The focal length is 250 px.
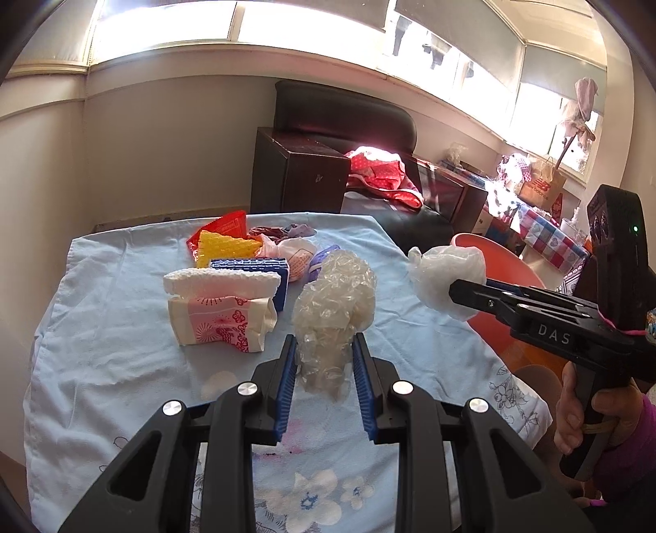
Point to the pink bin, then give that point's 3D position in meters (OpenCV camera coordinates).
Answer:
(504, 262), at (0.380, -0.034, 0.442)

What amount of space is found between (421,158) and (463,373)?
1323 mm

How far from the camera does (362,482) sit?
0.134 metres

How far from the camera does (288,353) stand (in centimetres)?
10.3

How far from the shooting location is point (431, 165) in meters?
1.023

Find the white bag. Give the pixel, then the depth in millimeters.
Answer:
(444, 272), 175 millimeters

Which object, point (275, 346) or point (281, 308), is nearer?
point (275, 346)

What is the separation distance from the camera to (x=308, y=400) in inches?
7.35

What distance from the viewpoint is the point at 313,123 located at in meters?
1.001

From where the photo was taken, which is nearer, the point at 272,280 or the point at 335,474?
the point at 335,474

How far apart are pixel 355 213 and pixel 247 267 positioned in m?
0.635

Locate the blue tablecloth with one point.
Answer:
(102, 328)

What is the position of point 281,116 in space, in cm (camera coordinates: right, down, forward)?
(-19.7, -71.7, 94.1)

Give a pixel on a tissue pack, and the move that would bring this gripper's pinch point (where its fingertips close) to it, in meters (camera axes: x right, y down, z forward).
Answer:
(221,320), offset (-0.087, 0.000, 0.067)

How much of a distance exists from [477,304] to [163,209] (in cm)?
146.9

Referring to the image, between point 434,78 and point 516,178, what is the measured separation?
2.998 ft

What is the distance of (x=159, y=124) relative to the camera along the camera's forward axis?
84.0cm

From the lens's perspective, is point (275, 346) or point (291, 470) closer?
point (291, 470)

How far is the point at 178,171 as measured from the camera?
105.6 cm

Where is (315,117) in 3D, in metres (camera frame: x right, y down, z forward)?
(-0.048, -0.740, 0.990)

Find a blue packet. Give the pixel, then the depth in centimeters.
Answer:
(250, 264), 22.5 centimeters

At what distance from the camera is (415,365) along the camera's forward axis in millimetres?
230
